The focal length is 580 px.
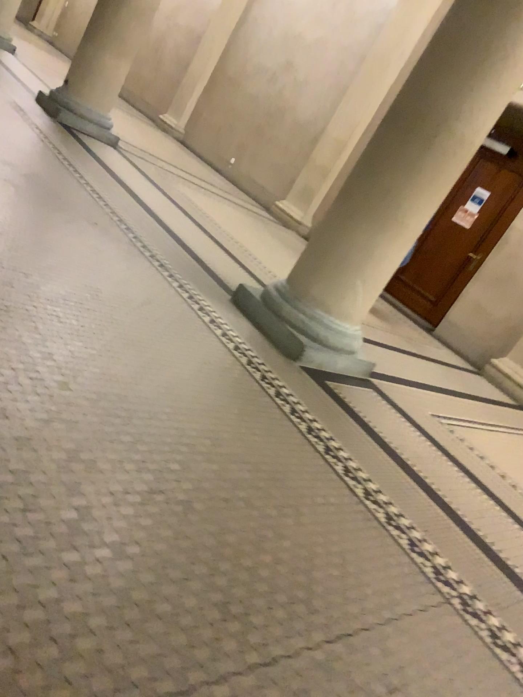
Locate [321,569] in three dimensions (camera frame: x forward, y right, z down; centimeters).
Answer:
(164, 17, 64)

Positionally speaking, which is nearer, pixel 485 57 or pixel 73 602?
pixel 73 602

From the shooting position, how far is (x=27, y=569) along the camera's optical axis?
3.74 ft

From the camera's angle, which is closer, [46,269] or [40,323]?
[40,323]

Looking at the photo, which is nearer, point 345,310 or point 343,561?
point 343,561

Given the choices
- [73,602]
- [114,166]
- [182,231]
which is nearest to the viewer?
[73,602]

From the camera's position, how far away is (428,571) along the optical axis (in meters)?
1.93

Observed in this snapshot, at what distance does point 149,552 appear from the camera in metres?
1.34

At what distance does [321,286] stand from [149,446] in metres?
1.86

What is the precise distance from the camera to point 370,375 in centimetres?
370

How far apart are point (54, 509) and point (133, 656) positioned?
37 centimetres

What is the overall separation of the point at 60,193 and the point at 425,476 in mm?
2633

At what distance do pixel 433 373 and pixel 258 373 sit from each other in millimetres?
2421

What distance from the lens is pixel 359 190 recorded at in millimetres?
3230

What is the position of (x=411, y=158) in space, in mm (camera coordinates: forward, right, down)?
(3051, 791, -964)

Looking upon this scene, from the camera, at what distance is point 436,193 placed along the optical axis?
3.12 m

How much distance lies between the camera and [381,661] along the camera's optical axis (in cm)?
144

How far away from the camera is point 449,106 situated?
2.97 metres

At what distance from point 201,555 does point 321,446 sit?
1.03 metres

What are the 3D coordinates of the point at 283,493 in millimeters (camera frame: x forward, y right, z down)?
(1895, 73, 496)

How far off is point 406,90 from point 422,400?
1.90 metres

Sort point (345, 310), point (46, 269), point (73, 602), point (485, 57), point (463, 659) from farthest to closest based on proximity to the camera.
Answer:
point (345, 310) → point (485, 57) → point (46, 269) → point (463, 659) → point (73, 602)

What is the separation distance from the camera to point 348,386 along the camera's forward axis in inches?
128
